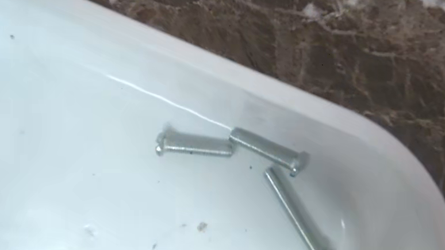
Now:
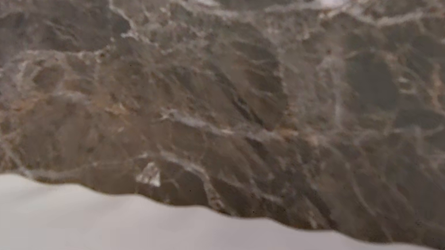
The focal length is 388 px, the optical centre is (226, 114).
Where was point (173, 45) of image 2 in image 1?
[220, 15]
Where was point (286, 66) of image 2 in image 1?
[279, 42]
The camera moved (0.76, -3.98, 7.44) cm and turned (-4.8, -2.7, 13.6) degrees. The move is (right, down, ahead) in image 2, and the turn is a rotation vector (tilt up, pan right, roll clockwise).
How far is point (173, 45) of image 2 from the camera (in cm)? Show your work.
Same point in image 1: (220, 15)
Lens distortion: small, but non-square pixels can throw off triangulation
Estimated depth ~ 10.0 cm
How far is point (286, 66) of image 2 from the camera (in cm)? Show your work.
Same point in image 1: (279, 42)
Lens distortion: small, but non-square pixels can throw off triangulation
Estimated depth ~ 9.8 cm
